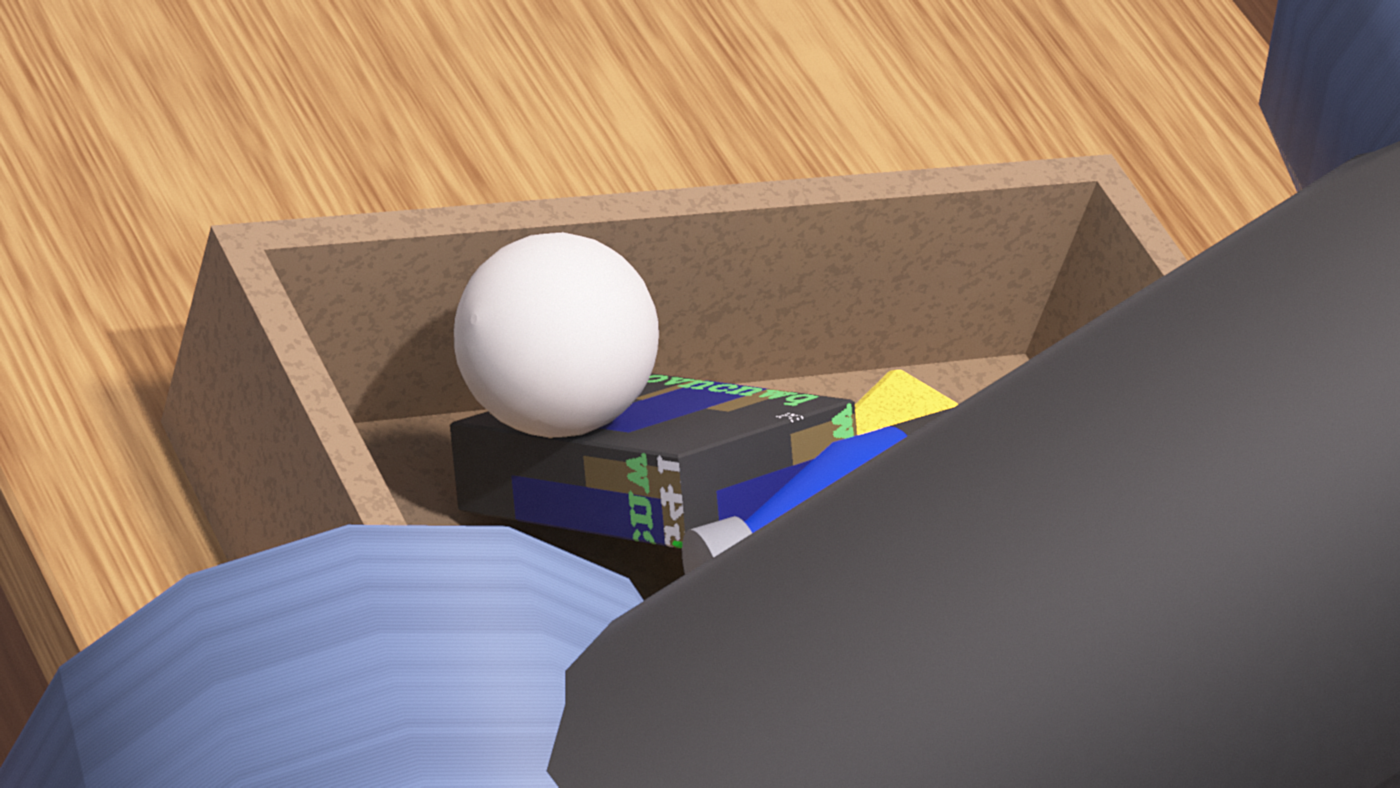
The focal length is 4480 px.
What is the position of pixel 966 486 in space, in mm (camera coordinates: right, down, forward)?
(36, 13, 609)

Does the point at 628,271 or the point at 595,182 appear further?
the point at 595,182

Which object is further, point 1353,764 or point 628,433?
point 628,433

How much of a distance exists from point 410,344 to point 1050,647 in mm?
715

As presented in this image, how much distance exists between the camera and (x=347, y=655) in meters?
0.604

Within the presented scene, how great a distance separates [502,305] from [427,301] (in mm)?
70

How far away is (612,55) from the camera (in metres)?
1.484

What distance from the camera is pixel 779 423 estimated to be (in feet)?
4.073

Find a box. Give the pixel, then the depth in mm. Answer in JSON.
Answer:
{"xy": [650, 460], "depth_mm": 1222}

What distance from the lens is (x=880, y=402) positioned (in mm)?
1316

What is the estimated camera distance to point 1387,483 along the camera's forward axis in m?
0.601

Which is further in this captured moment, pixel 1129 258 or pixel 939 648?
pixel 1129 258

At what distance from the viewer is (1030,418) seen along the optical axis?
24.23 inches

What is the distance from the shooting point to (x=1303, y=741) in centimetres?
60.3

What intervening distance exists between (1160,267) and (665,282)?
151 millimetres

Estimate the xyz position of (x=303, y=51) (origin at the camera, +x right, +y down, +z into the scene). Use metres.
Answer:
(-0.128, -0.110, 1.441)

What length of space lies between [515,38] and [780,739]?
2.964 feet

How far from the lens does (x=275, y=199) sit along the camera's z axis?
1381mm
